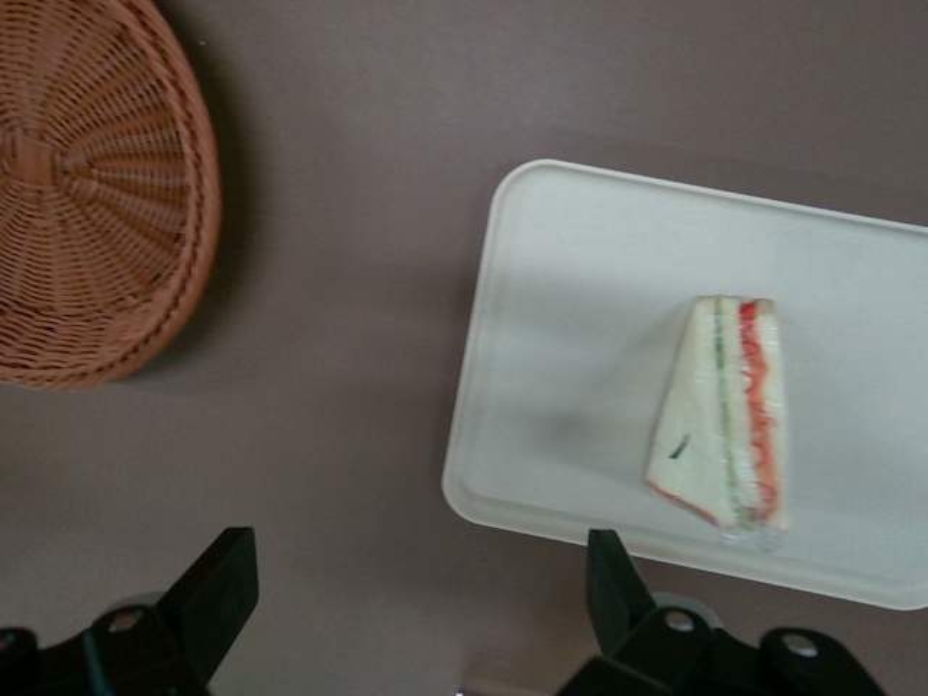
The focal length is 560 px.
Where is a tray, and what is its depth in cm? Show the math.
Position in the image: (580, 290)
Opposite edges: (680, 564), (746, 195)
Size in the image = sqrt((746 - 680)^2 + (564 - 195)^2) = 375 px
Real size: about 27.0 cm
Depth = focal length * real size / size in the image = 560 * 27.0 / 375 = 40.3 cm
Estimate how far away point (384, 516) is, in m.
0.447
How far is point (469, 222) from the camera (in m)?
0.370
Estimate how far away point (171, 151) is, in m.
0.361
